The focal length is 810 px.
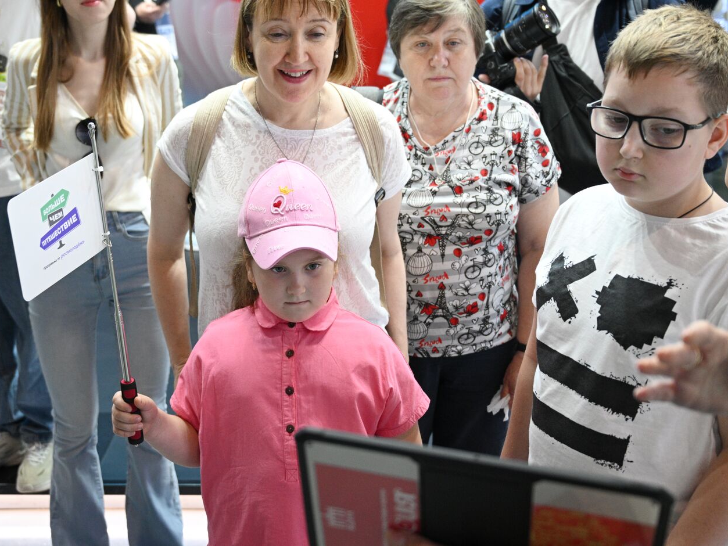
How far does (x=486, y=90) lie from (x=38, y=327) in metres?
1.40

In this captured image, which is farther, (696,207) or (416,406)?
(416,406)

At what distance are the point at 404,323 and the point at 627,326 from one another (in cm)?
75

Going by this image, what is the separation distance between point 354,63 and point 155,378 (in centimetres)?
111

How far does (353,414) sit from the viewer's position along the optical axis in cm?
150

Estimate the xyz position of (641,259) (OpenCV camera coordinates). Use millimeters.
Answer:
(445, -21, 1298)

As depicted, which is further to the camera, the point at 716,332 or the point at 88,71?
the point at 88,71

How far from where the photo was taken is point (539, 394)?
56.7 inches

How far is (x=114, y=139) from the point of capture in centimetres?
233

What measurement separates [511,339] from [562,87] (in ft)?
2.66

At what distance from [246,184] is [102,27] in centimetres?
99

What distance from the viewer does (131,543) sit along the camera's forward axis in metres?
2.43

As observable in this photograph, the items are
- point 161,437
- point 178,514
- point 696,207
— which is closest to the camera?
point 696,207

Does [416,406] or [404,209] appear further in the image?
[404,209]

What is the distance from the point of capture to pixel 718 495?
3.88 ft

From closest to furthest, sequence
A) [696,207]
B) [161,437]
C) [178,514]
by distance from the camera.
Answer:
[696,207], [161,437], [178,514]

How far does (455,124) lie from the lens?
6.98 feet

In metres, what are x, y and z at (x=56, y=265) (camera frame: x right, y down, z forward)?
(-0.59, -0.01, 1.57)

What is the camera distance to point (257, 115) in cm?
170

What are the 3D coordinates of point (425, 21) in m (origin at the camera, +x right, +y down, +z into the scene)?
(0.16, -0.65, 2.09)

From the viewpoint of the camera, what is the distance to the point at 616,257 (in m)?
1.34

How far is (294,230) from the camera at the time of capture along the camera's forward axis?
1.51 m

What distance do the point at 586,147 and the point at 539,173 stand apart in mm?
434
